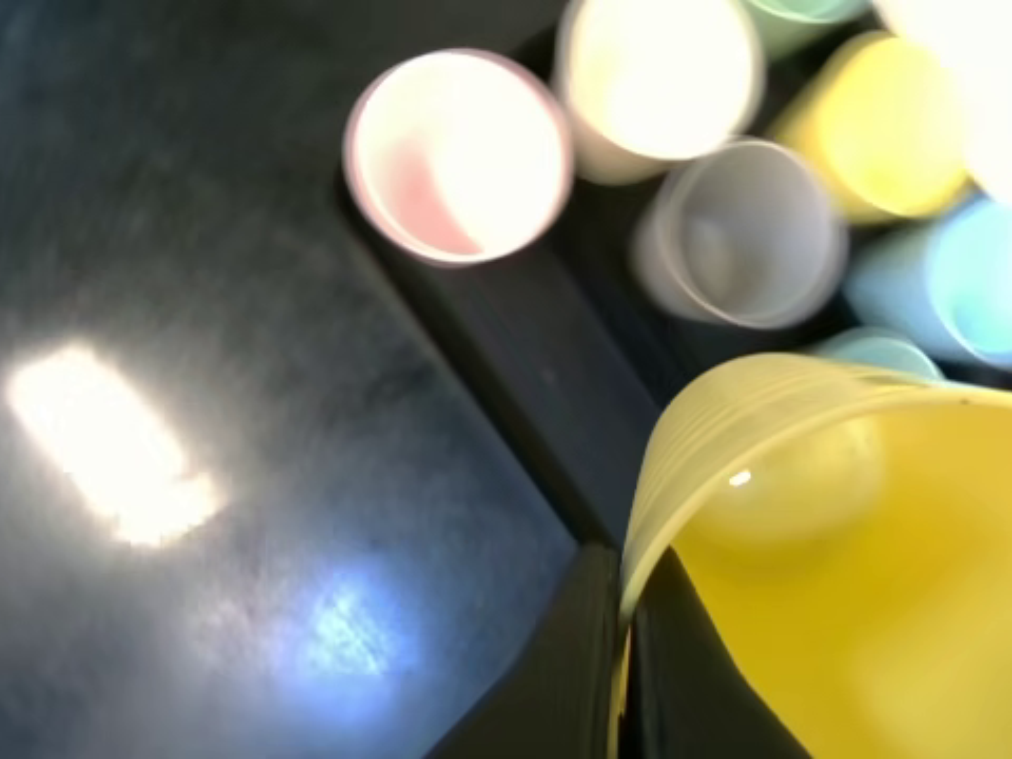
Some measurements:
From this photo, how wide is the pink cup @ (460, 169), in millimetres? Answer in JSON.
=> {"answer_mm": 77}
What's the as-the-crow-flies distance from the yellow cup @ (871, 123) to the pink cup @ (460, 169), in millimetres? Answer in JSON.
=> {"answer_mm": 169}
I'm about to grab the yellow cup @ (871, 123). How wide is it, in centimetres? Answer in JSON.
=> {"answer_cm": 7.9}
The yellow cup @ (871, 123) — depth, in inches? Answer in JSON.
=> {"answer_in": 11.1}
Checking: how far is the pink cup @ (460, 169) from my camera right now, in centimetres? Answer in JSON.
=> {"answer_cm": 25.9}
